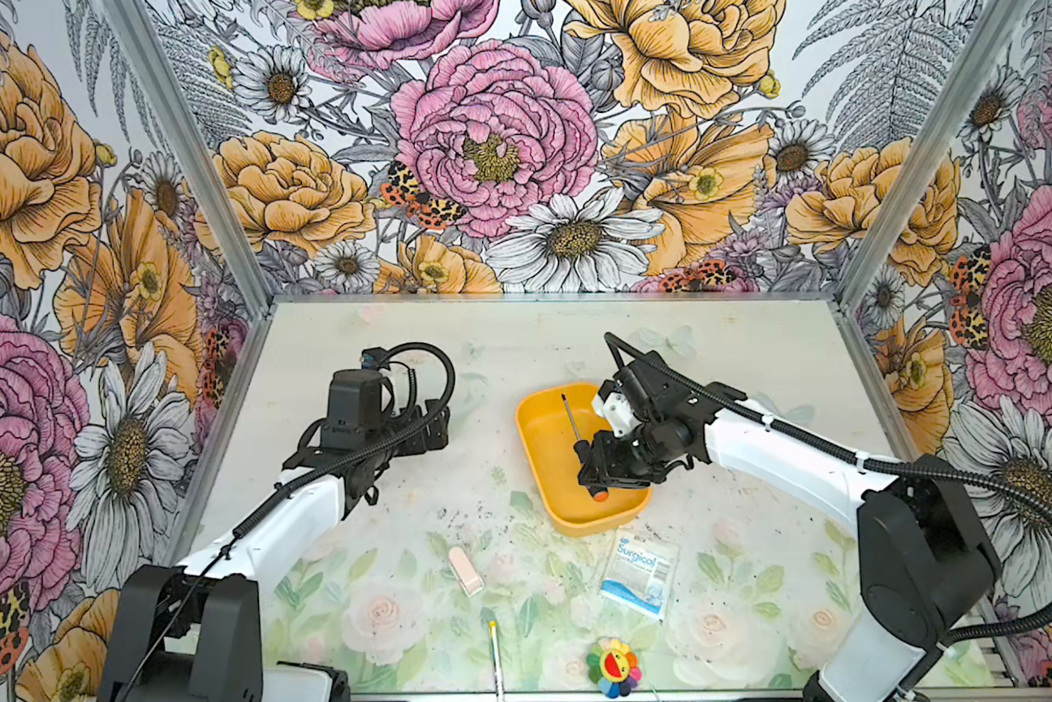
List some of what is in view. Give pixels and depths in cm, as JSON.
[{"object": "white blue packet", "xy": [640, 574], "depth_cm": 87.8}, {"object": "pink eraser", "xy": [465, 573], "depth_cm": 85.7}, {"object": "rainbow flower toy", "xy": [611, 664], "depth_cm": 79.3}]
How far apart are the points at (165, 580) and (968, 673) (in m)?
0.94
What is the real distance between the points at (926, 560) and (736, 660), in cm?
42.7
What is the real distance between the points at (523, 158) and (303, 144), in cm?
36.5
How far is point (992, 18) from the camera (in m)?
0.85
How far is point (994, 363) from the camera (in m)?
0.90
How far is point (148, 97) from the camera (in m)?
0.91
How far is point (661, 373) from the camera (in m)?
0.73
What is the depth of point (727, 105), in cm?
98.0
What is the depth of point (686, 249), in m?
1.20
